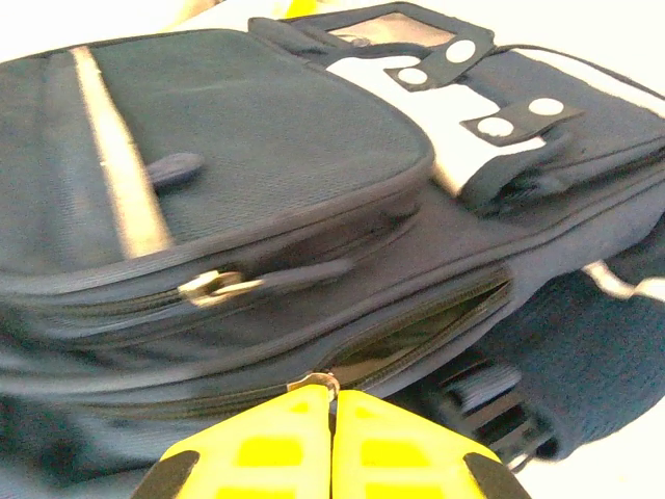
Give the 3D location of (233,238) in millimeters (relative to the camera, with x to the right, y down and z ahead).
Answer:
(-26, -4, 109)

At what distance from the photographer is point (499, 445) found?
0.560ft

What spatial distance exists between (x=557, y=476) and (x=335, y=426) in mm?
185

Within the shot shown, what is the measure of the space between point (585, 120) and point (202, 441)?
0.217 metres

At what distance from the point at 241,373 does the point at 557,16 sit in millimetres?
460

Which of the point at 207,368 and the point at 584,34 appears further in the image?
the point at 584,34

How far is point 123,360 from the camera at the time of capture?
0.372ft

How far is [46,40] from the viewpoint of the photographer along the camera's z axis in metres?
0.490

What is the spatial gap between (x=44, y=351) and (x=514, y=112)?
0.206 meters

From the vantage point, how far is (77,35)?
0.515 m

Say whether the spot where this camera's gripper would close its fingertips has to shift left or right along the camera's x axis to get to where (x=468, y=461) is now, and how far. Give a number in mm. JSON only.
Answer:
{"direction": "right", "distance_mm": 20}

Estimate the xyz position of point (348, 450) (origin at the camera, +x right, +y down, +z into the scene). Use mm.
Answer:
(3, 32, 65)

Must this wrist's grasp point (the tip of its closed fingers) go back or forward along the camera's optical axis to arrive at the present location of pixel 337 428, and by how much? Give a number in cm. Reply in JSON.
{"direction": "back", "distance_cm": 2.1}

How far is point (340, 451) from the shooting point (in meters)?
0.065

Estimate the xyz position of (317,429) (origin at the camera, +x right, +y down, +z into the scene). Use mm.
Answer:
(-3, 31, 71)

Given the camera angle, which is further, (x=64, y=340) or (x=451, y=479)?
(x=64, y=340)

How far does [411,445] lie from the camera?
7.0cm

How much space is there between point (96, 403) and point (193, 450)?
6.7 centimetres

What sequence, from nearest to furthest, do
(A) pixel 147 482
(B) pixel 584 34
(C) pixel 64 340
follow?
(A) pixel 147 482 < (C) pixel 64 340 < (B) pixel 584 34

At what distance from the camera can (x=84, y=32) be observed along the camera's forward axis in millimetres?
518

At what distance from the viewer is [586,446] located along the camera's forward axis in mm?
206

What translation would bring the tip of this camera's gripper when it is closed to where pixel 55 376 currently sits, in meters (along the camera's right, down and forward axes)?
(-0.076, -0.002, 0.017)

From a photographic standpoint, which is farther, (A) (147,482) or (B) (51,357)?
(B) (51,357)

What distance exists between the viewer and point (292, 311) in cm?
12.1

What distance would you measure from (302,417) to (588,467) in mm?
196

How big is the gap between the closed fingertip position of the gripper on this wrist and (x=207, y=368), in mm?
41

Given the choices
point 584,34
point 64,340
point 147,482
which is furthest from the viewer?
point 584,34
